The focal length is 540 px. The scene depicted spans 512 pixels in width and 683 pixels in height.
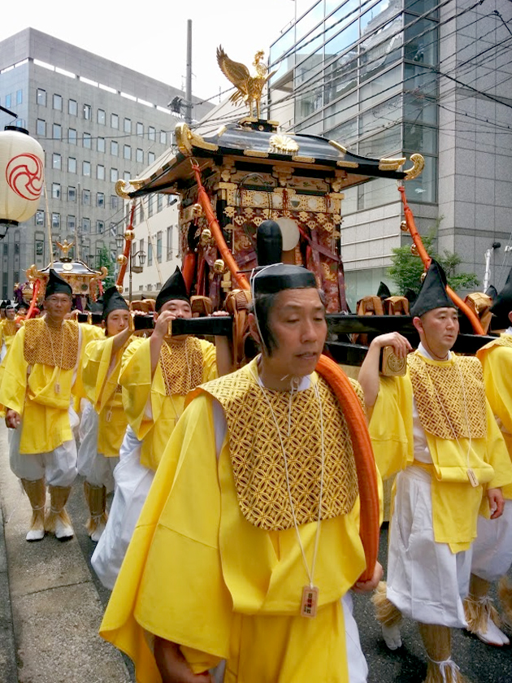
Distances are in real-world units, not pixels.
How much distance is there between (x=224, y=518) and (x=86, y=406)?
4691 millimetres

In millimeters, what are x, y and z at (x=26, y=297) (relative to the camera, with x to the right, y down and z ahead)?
(-5341, -1012, 12516)

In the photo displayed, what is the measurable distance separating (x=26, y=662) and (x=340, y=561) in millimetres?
2349

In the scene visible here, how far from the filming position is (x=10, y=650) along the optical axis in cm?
307

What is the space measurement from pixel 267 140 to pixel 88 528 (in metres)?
4.48

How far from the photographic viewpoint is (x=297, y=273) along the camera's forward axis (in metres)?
1.60

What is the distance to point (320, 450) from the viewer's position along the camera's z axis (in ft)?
5.48

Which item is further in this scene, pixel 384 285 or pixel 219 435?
pixel 384 285

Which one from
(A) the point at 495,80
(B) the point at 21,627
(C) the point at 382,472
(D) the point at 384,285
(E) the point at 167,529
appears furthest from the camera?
(A) the point at 495,80

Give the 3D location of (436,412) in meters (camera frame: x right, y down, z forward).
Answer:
(0.95, 0.37, 2.82)

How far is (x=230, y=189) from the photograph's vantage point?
5.91 m

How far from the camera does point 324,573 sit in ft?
5.17

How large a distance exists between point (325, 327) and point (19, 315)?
1109 centimetres

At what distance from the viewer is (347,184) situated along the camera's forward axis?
704cm

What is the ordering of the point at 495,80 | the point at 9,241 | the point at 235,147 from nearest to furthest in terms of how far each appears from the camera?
the point at 235,147
the point at 495,80
the point at 9,241

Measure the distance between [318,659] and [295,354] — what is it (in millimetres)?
882

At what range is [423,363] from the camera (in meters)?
2.96

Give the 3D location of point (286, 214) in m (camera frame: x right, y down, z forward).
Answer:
(0.35, -1.44, 6.11)

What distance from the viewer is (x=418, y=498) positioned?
2826mm

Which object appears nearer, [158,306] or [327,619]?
[327,619]

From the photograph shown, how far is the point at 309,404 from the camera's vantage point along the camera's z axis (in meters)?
1.70

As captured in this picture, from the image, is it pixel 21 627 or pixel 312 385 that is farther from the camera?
pixel 21 627

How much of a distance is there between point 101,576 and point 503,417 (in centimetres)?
258
